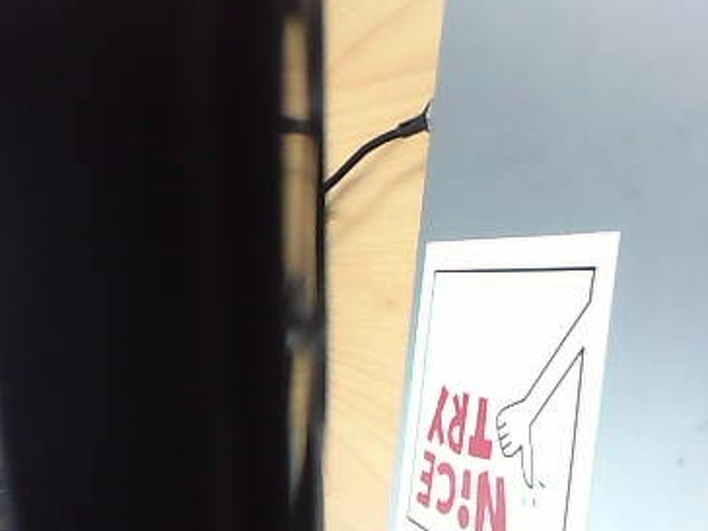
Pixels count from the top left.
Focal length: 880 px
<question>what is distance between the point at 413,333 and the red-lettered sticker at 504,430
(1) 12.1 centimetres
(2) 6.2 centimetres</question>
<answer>2</answer>
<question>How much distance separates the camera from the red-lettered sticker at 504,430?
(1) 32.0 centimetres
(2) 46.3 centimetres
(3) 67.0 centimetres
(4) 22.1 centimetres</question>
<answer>4</answer>
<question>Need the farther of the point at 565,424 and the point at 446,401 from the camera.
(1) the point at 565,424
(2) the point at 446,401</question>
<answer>2</answer>
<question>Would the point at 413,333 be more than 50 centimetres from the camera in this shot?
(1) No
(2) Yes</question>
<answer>1</answer>
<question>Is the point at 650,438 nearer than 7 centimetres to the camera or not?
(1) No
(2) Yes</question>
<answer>1</answer>
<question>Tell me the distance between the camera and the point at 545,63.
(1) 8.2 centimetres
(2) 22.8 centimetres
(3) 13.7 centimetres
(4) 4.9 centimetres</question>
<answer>2</answer>
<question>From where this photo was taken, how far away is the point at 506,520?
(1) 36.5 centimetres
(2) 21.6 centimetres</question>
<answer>2</answer>
